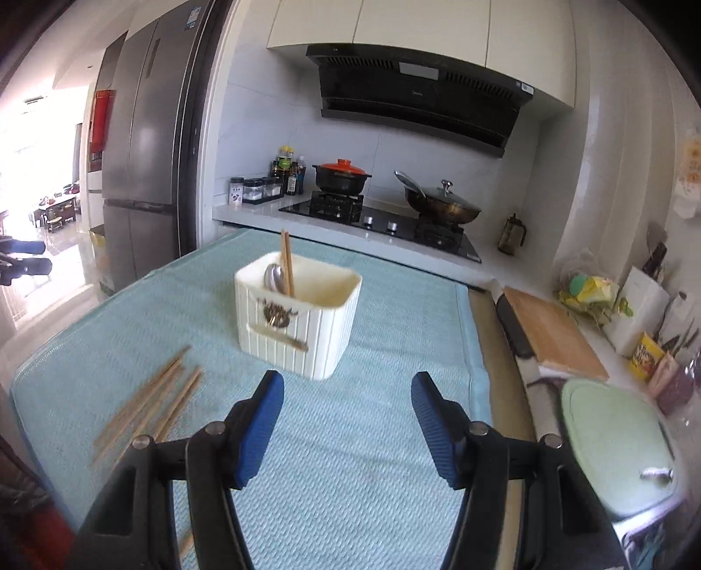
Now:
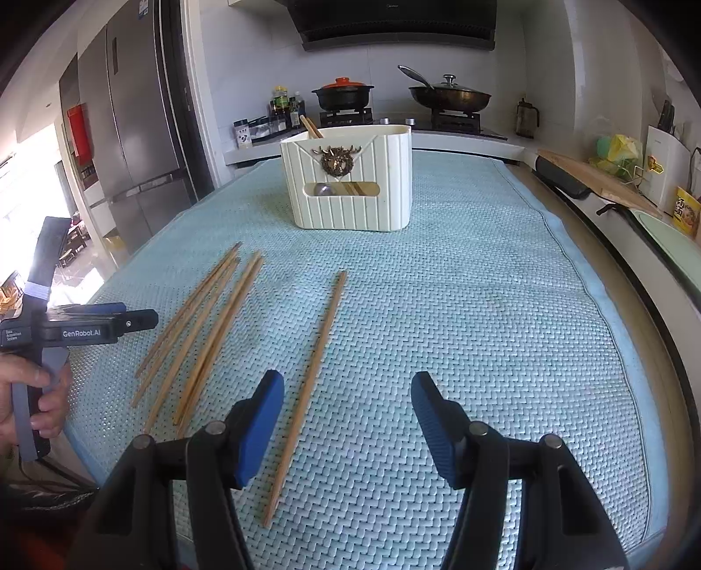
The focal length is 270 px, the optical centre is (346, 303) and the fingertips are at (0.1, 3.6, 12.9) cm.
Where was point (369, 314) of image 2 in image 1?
[266, 463]
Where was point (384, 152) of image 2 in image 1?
[317, 322]
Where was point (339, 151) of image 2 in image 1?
[279, 309]
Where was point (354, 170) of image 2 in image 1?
[289, 327]
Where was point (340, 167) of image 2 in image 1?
[278, 321]
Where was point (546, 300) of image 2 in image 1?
[420, 481]
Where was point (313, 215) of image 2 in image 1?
[252, 346]
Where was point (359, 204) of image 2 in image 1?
[290, 352]
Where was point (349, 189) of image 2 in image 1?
[283, 339]
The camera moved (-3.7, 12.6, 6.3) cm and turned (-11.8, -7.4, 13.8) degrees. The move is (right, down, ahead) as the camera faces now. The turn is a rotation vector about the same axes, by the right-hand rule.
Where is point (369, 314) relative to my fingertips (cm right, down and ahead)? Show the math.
Match in image 1: (266, 463)
Lens distortion: too large to triangulate
Depth by eye ≈ 23.2 cm
Right of the camera = (x - centre x) · depth / focal length = (369 - 346) · 23.2 / 270 = 2.0 cm
Down from the camera = (y - centre y) · depth / focal length = (314 - 303) · 23.2 / 270 = 0.9 cm
Offset = (right, down, depth) - fingertips = (2.0, 0.9, 23.2) - (0.1, 3.6, 12.9) = (1.9, -2.7, 10.3) cm
Would the fingertips close on that exact spot? no
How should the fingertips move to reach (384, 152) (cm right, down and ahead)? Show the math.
Match in image 1: (317, 322)
Lens distortion: too large to triangulate
Depth by eye ≈ 26.3 cm
Right of the camera ≈ 4.2 cm
Down from the camera ≈ -16.7 cm
Offset = (right, down, depth) - fingertips = (4.2, -16.7, 26.3) - (0.1, 3.6, 12.9) = (4.1, -20.3, 13.4) cm
Would the fingertips close on that exact spot? no
